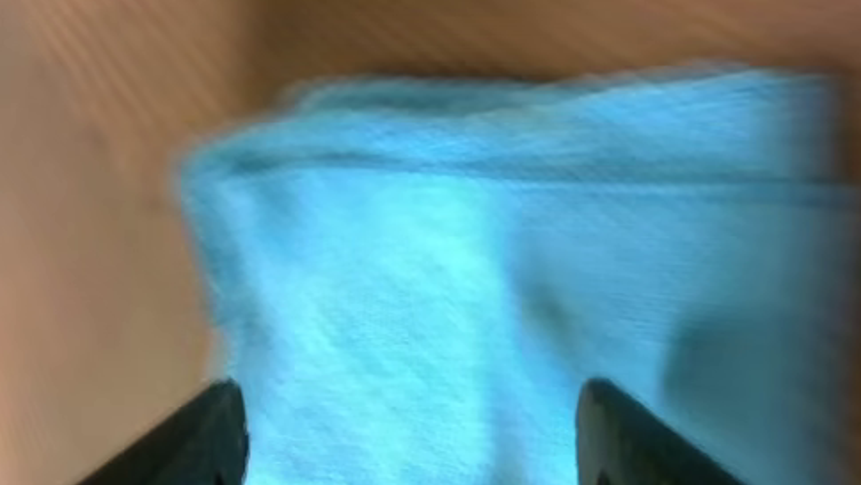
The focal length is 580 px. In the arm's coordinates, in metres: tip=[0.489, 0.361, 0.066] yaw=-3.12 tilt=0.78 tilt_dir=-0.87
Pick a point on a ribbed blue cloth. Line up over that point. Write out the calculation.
Ribbed blue cloth: at (481, 242)
Spot straight below the gripper: (531, 380)
Error right in the image ~ -0.011 m
Error up in the image ~ 0.035 m
Image right, in the arm's axes = (cos(yaw), sin(yaw)) = (cos(-3.12), sin(-3.12)) = (-1.000, -0.022)
Image up, in the arm's axes = (-sin(yaw), cos(yaw)) = (0.022, -1.000)
Move = error right * image right + error up * image up = -0.011 * (-1.000, -0.022) + 0.035 * (0.022, -1.000) = (0.012, -0.035) m
Goal = tip + move = (0.489, 0.361) + (0.012, -0.035) = (0.501, 0.326) m
Distance to move = sqrt(0.012**2 + (-0.035)**2) = 0.037 m
Lined up to begin with (within 0.02 m)? 0.037 >= 0.02, so no
